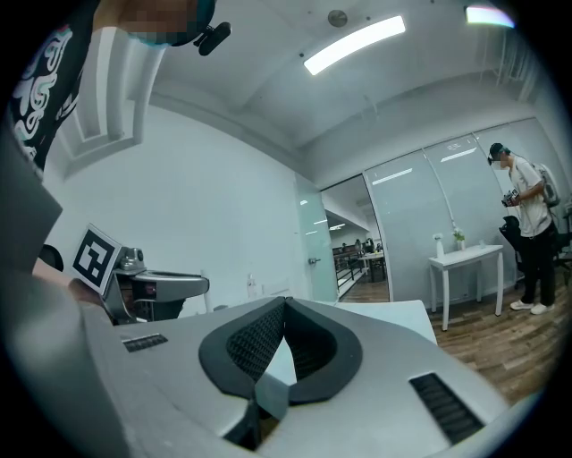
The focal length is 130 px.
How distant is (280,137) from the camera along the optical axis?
2.267 m

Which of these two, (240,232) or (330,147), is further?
(330,147)

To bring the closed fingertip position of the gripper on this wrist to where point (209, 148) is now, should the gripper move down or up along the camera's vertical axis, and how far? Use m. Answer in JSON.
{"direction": "up", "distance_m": 0.835}

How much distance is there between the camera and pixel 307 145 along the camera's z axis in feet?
9.171

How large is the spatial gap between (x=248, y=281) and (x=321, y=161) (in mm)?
2574

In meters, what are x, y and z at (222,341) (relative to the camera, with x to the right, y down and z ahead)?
(-0.037, 0.065, 0.061)

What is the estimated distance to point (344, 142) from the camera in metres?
2.229

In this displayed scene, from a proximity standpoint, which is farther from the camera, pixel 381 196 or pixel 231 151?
pixel 381 196

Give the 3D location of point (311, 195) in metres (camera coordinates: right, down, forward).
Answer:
(0.429, -0.572, 2.246)

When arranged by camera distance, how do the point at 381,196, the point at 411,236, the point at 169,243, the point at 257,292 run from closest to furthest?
the point at 169,243, the point at 257,292, the point at 411,236, the point at 381,196

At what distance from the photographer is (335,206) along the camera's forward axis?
3110 mm

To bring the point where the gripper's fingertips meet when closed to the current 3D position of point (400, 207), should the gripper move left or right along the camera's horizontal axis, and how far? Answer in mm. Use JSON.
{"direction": "right", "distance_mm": 1664}

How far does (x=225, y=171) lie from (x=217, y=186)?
20.6 cm

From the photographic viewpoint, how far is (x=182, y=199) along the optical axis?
0.856m

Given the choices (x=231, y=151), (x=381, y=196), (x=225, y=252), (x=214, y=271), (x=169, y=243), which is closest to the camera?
(x=169, y=243)

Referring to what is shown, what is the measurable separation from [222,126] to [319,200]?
6.392ft

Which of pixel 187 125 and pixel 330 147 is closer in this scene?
pixel 187 125

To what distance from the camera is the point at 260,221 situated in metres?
1.374

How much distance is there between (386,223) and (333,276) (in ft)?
3.962

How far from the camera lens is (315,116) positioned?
6.273 feet

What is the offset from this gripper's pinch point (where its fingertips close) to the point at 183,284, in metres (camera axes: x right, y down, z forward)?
(-0.132, 0.022, 0.043)

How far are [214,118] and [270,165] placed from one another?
39.87 inches

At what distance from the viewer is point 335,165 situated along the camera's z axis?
7.717 feet

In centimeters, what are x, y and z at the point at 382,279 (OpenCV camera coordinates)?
(271.6, 143.8, 323.6)

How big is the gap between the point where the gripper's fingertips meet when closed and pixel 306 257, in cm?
172.0

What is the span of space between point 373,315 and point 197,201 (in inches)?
52.43

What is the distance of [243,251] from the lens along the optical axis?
114.6 cm
